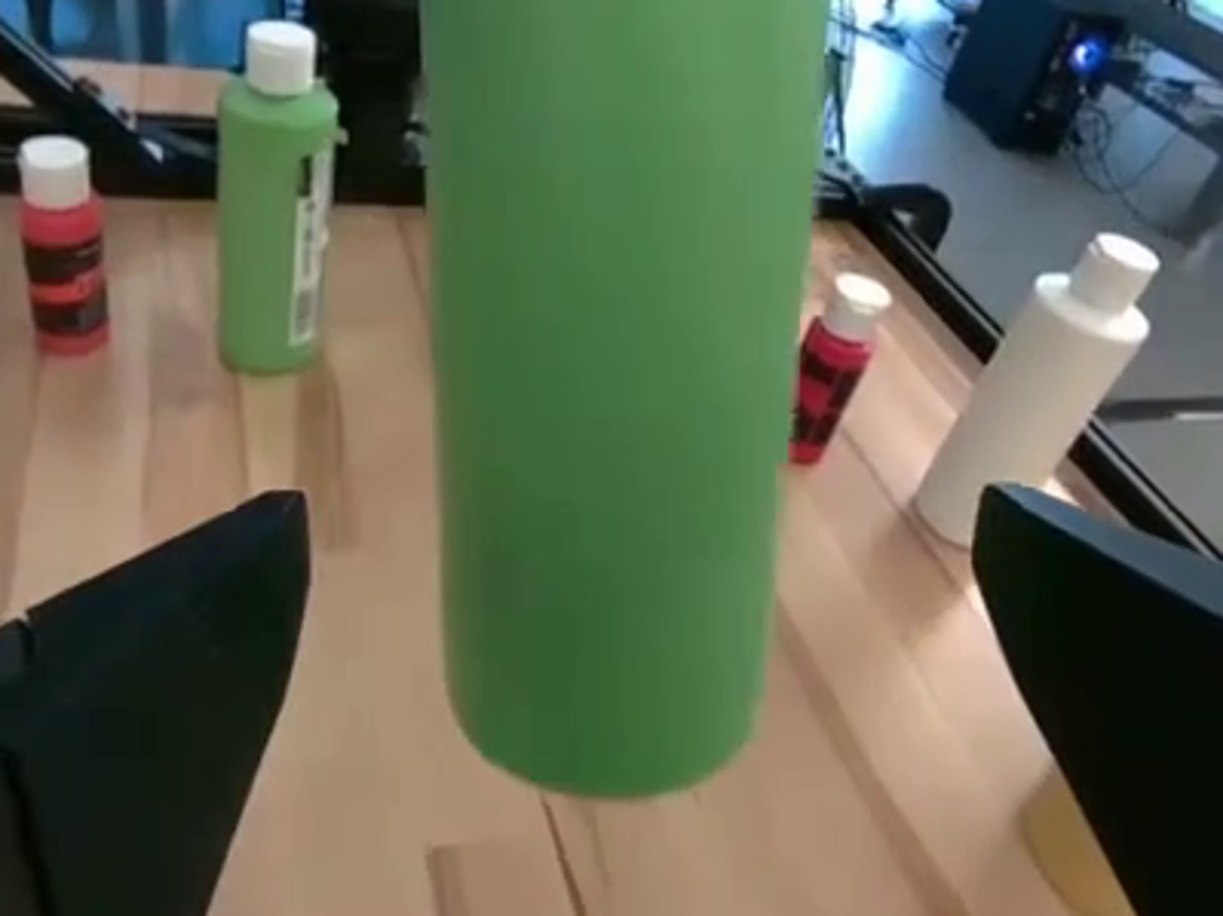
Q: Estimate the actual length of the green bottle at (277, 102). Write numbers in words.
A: Sixteen centimetres.
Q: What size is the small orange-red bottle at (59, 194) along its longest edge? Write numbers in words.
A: Ten centimetres.
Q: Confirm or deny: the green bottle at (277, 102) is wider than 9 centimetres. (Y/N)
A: N.
